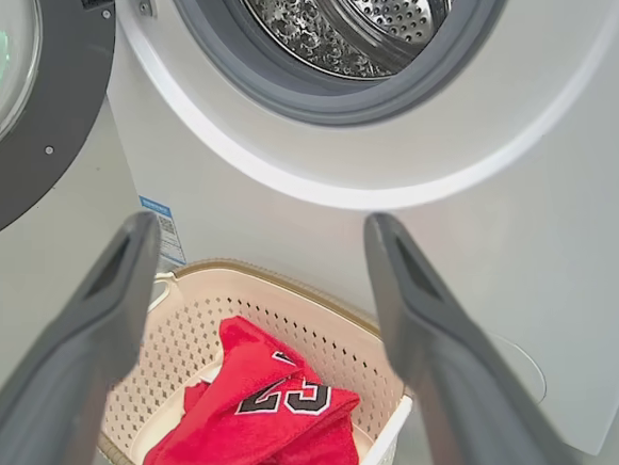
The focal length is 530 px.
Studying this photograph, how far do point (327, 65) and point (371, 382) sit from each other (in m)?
0.31

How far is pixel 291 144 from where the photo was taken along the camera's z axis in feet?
1.74

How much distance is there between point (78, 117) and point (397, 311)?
51.1 cm

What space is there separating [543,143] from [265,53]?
25.8 cm

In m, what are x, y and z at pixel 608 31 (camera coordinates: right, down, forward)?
(0.180, -0.122, 0.333)

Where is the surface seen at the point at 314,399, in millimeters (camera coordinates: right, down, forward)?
(4, 165, 523)

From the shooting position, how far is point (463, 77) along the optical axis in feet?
1.35

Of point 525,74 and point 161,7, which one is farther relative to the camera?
point 161,7

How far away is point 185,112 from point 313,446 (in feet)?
1.23

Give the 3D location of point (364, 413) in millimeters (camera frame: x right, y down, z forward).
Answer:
(53, 179, 530)

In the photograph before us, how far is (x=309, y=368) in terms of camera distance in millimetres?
565

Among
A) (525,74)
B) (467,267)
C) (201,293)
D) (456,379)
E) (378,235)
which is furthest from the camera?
(201,293)

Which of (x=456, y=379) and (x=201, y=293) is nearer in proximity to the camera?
(x=456, y=379)

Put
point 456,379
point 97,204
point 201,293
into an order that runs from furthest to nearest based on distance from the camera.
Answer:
point 97,204, point 201,293, point 456,379

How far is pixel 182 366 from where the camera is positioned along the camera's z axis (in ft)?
1.98

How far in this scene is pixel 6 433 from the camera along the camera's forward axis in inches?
2.43

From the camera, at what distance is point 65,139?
0.51 m

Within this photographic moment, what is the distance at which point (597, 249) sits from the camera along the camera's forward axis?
41.1 cm

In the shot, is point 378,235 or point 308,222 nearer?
point 378,235

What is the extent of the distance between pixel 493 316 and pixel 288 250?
22.3cm

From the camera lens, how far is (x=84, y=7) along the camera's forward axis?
0.49 metres

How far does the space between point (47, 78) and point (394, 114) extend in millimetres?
326

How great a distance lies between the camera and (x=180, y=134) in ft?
1.94
